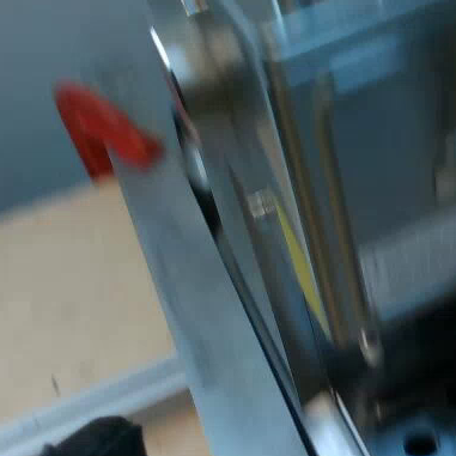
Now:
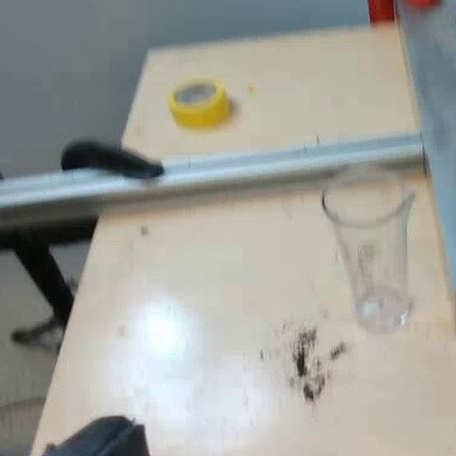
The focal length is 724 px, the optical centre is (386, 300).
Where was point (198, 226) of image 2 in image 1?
out of view
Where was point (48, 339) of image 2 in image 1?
out of view
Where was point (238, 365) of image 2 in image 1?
out of view
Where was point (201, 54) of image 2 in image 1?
out of view
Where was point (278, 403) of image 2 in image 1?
out of view
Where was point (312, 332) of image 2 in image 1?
out of view
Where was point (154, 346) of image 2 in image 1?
out of view
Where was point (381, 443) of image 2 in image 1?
out of view
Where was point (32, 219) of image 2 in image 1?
out of view
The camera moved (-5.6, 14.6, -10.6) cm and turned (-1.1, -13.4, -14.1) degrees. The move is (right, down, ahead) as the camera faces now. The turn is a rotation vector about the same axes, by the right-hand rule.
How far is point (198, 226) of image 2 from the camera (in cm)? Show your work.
In image 1: out of view, so can't triangulate
Depth ~ 60.2 cm
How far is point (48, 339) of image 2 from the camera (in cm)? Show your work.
In image 1: out of view, so can't triangulate
Depth ~ 156.8 cm
